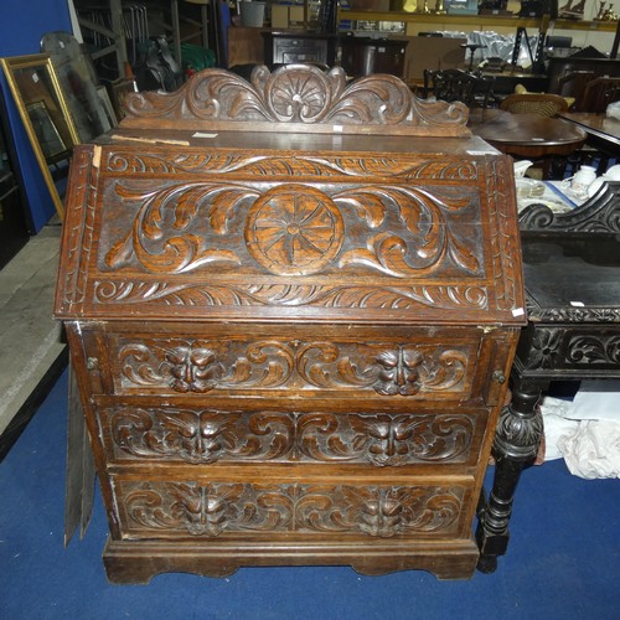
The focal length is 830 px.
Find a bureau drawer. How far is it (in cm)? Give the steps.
Position in the image: (298, 361)
Opposite edges: (86, 357), (506, 361)
Size in pixels = √((506 - 86)² + (361 - 357)²) = 420 px
True size ≈ 83.8 cm
Depth = focal length × true size / size in pixels = 830 × 83.8 / 420 = 165.6 cm
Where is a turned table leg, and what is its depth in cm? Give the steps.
Position in the image: (509, 469)
Opposite edges: (484, 571), (531, 382)
Size in pixels = √((531 - 484)² + (571 - 382)²) = 195 px
True size ≈ 42.3 cm
Depth = focal length × true size / size in pixels = 830 × 42.3 / 195 = 180.0 cm
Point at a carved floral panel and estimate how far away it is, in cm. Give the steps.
Position in the image: (294, 228)
Opposite edges: (104, 225), (476, 228)
Size in pixels = √((476 - 104)² + (228 - 225)²) = 372 px
True size ≈ 72.9 cm
Depth = focal length × true size / size in pixels = 830 × 72.9 / 372 = 162.7 cm
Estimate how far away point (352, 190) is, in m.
1.639
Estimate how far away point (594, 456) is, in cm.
227.1
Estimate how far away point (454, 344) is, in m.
1.639
